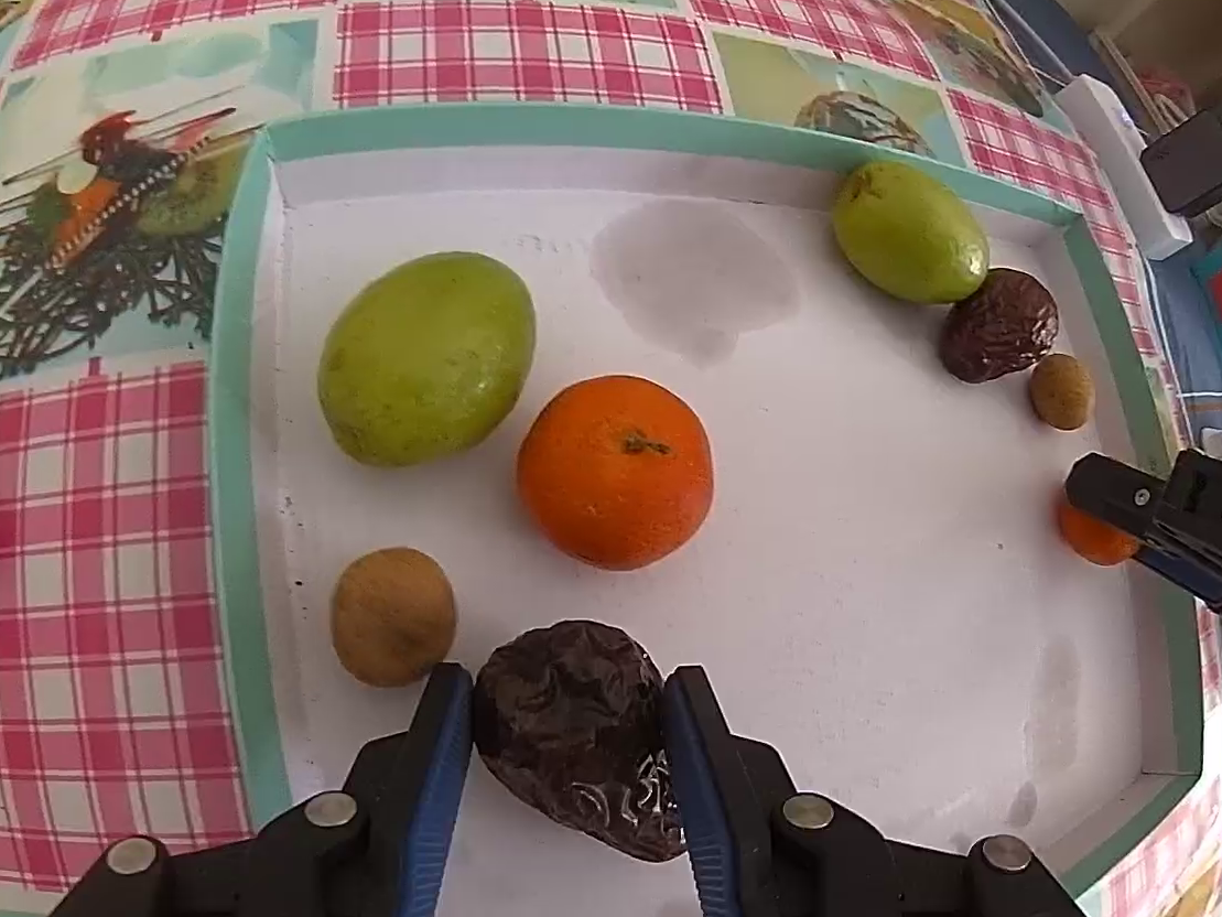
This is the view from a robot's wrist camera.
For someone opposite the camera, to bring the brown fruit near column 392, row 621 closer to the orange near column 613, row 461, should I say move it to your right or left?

Left.

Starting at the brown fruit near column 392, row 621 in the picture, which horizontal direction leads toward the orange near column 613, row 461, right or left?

Right.

